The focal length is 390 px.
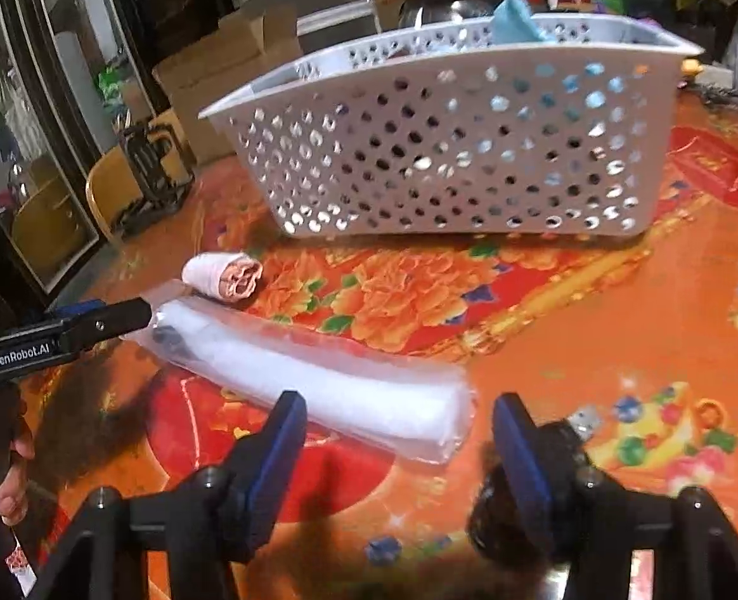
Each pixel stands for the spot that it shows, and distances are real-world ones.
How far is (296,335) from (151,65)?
104.7cm

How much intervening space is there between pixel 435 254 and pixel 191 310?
17.0 cm

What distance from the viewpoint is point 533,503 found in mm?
67

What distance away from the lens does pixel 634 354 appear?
15.1cm

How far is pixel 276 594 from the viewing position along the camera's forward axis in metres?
0.123

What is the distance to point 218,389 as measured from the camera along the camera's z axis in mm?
217

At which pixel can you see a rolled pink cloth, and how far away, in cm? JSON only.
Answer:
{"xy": [223, 274], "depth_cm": 25.2}

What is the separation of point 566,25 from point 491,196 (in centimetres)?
21.7

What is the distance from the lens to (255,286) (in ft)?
0.916

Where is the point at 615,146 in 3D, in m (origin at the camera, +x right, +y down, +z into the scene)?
(0.120, -0.076, 0.153)

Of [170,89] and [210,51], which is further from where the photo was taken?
[170,89]

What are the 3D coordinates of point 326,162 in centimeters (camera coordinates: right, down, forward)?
(-2.6, -8.2, 22.2)

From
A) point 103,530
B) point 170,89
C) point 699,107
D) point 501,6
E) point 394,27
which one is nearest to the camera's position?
point 103,530

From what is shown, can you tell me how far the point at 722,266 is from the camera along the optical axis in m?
0.162

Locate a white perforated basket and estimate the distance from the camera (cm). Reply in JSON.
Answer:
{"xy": [454, 135], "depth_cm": 18.0}

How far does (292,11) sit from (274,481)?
63.0 cm

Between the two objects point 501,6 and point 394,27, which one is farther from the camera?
point 394,27

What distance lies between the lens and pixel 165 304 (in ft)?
0.866

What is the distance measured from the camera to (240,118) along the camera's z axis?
0.704ft
